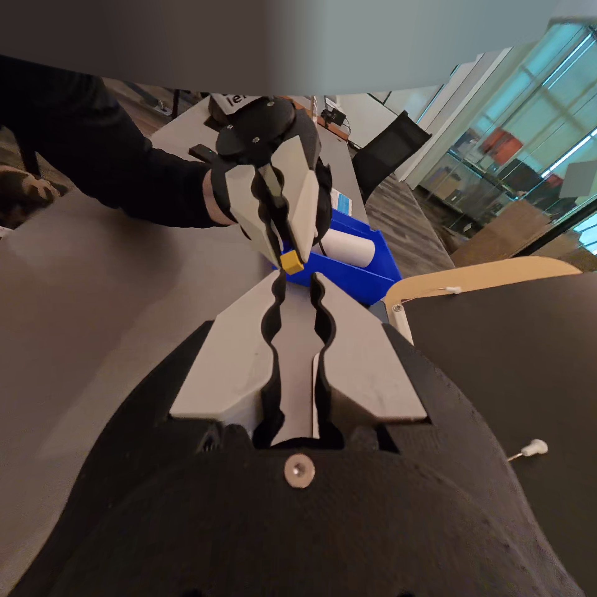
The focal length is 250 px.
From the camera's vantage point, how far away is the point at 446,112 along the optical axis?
411.7 cm

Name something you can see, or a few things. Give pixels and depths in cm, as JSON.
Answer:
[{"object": "grey table", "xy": [97, 290], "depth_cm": 34.8}, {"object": "blue bin", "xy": [349, 281], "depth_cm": 54.6}, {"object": "white bottle", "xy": [350, 248], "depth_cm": 60.5}, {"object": "block", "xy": [291, 262], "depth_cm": 15.3}]

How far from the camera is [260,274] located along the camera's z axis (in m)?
0.519

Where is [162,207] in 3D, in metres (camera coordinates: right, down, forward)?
(-0.208, -0.139, 0.383)

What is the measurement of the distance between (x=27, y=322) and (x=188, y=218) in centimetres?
22.7

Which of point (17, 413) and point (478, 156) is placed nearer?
point (17, 413)

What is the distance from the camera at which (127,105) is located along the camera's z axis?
6.559ft

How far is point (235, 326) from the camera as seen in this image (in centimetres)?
9.2

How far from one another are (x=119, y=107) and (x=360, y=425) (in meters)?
0.459

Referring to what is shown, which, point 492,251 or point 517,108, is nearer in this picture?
point 492,251

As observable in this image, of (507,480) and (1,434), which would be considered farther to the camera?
(1,434)

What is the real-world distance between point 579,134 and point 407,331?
617.3 cm

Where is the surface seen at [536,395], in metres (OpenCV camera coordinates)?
(0.231, 0.094, 0.243)

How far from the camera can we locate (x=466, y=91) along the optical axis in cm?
384.2

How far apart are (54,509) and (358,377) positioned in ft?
1.040

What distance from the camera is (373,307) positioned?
2.090 ft

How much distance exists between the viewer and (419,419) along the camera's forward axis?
6.3 centimetres

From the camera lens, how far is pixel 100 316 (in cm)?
32.9
